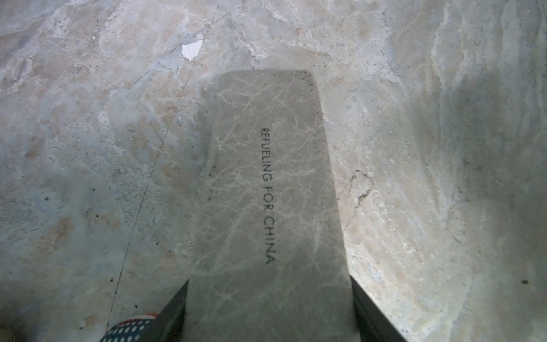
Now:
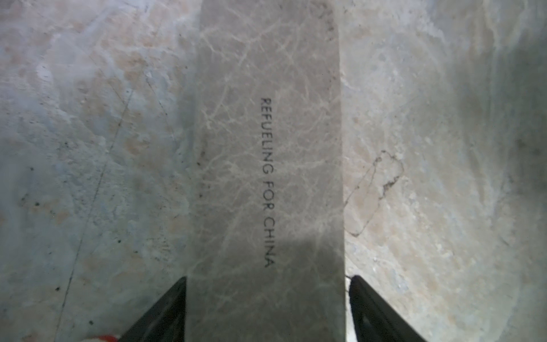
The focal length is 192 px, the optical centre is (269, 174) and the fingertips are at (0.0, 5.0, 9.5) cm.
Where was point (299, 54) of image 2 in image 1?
[289, 100]
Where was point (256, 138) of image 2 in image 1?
[257, 155]
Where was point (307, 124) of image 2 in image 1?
[298, 143]
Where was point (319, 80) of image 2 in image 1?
[305, 114]
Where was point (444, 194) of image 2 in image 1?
[406, 203]
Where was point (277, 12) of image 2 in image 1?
[271, 78]
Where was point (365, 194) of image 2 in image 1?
[344, 204]
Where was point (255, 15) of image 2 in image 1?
[256, 81]
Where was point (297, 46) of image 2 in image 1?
[287, 96]
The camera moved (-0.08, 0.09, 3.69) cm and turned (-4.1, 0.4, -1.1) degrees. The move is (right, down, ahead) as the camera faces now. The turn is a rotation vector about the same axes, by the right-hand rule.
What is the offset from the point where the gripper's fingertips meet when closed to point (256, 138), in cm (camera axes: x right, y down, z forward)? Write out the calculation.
Match in image 1: (257, 155)
Lens distortion: small, but non-square pixels can throw off triangulation
Estimated depth ≈ 9.0 cm
Right of the camera = (x − centre x) × depth ÷ focal length = (256 − 269) × 9.0 ÷ 192 = -0.6 cm
Down from the camera = (y − centre y) × depth ÷ focal length = (138 − 174) × 9.0 ÷ 192 = -1.7 cm
From the fingertips = (right, down, depth) − fingertips = (-0.6, -1.7, 9.0) − (0.0, 5.0, 9.5) = (-0.6, -6.7, -0.5) cm
Is that point where the fingertips would close? no
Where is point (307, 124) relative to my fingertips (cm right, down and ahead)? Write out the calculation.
Match in image 1: (298, 143)
Lens distortion: small, but non-square pixels can throw off triangulation
Estimated depth ≈ 9.4 cm
Right of the camera ≈ 1.8 cm
Down from the camera ≈ -2.3 cm
From the fingertips = (right, down, depth) − fingertips = (1.8, -2.3, 9.4) − (0.0, 5.0, 9.5) = (1.8, -7.3, -0.1) cm
Is that point where the fingertips would close? no
